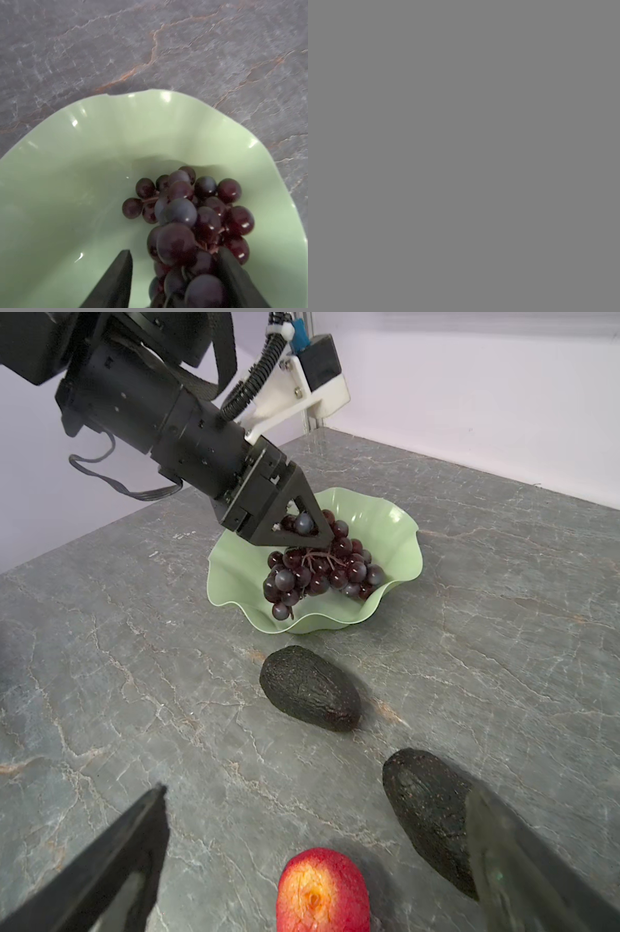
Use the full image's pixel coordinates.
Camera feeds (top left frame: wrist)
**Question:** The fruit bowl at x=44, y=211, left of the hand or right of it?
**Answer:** left

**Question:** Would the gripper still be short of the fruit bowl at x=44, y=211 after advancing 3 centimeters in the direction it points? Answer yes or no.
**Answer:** yes

